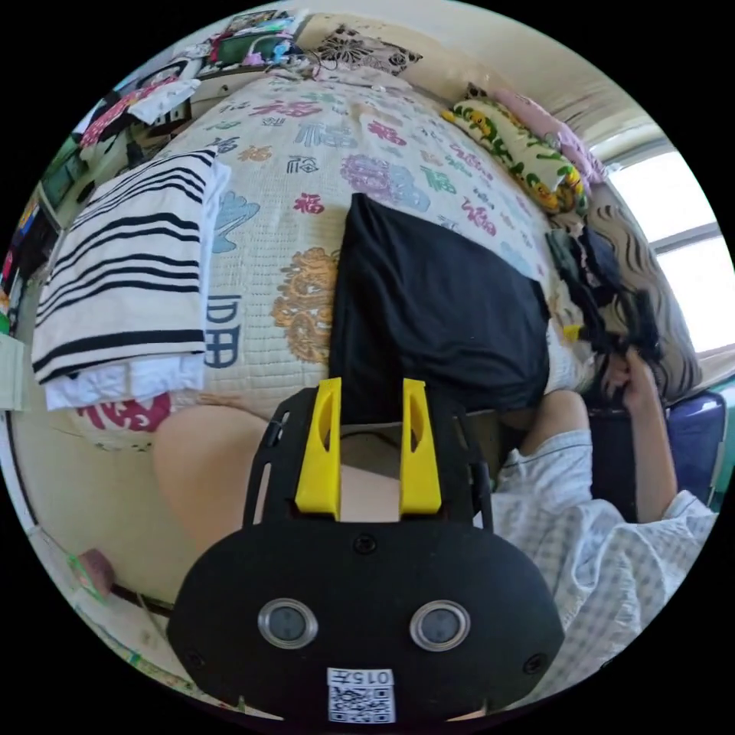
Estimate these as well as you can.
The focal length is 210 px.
When the surface at (x=457, y=226) and the surface at (x=211, y=400) are compared by camera distance, the farther is the surface at (x=457, y=226).
Looking through the camera, the surface at (x=236, y=425) is about 21.7 centimeters away.
The distance of the surface at (x=449, y=272) from the surface at (x=391, y=391) is about 22.0 centimeters.
The straight-line distance between the surface at (x=211, y=400) and the surface at (x=457, y=226) is 54.1 centimeters.
Measured from the camera, the surface at (x=381, y=378) is 27.7 centimeters away.
Measured from the camera, the surface at (x=391, y=391) is 28.3 centimeters away.
